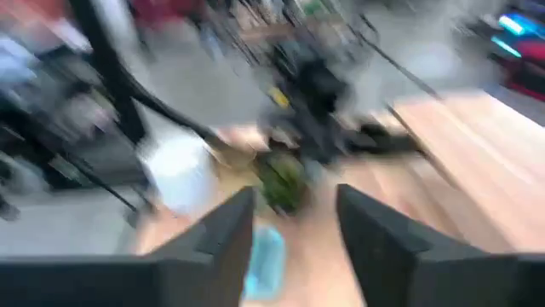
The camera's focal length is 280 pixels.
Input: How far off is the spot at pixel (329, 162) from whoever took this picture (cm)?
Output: Approx. 39.1 cm.
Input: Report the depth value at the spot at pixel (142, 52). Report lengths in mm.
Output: Approx. 3383 mm.
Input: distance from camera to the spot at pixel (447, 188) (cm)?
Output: Approx. 55.0 cm.
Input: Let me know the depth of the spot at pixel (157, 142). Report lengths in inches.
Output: Approx. 21.5 in.
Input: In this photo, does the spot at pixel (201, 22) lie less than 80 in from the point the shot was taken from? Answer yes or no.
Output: No.
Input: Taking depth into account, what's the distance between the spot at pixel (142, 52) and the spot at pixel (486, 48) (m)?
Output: Approx. 3.859 m.
